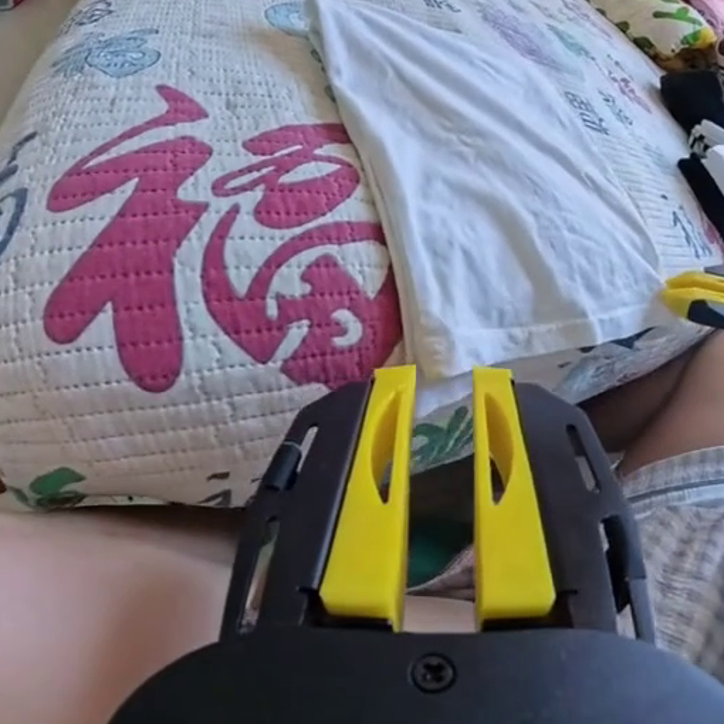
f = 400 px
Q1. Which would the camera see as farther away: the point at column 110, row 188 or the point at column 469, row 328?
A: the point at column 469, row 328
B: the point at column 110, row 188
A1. A

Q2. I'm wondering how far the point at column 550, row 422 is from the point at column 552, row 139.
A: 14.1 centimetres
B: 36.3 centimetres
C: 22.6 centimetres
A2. B

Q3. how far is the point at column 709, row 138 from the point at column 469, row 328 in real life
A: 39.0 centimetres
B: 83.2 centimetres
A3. B

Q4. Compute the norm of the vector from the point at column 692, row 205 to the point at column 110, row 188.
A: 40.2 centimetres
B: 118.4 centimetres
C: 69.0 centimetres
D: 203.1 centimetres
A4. C

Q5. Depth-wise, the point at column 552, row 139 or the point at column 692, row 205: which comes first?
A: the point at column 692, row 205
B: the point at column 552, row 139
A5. B

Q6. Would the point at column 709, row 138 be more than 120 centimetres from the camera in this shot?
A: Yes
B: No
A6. B

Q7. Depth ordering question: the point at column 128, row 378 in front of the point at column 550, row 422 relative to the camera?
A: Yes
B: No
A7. B

